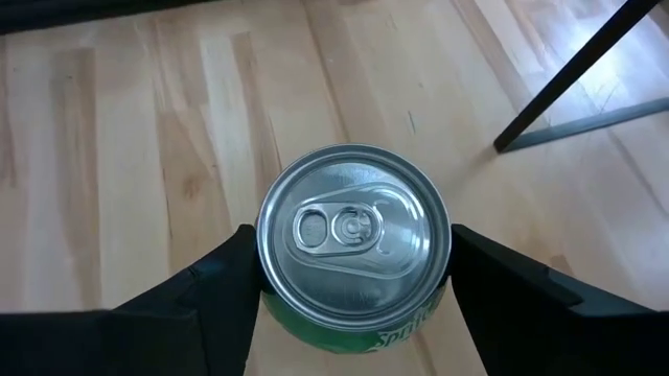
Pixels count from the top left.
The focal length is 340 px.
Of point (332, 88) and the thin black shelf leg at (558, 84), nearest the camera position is the thin black shelf leg at (558, 84).
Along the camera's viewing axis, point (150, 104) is 0.270 meters out.
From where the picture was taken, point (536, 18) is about 0.324 meters away.
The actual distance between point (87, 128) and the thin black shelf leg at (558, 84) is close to 0.326 meters.
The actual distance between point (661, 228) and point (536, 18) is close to 0.213 meters.
